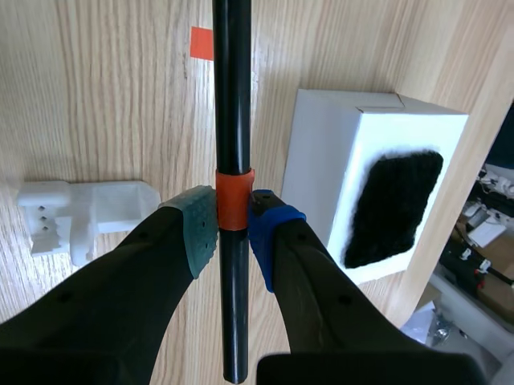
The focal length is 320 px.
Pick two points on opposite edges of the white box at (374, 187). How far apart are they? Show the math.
Actual size: about 12.7 cm
Opposite edges: (287, 160), (432, 205)
Apparent size = sqrt((432 - 287)^2 + (205 - 160)^2) = 152 px
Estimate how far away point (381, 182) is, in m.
0.220
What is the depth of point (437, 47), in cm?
28.9
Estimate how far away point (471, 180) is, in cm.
41.8
